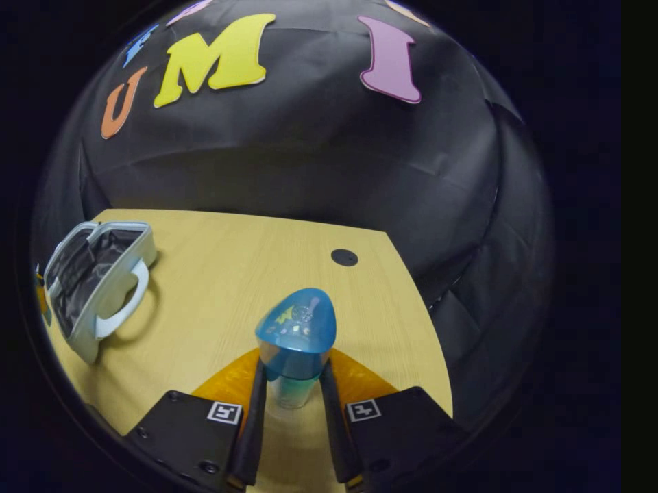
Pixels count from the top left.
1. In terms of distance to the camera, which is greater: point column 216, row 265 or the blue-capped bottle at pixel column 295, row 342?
That's point column 216, row 265.
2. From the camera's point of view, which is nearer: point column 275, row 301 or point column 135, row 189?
I'd say point column 275, row 301.
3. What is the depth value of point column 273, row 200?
52.1 cm.
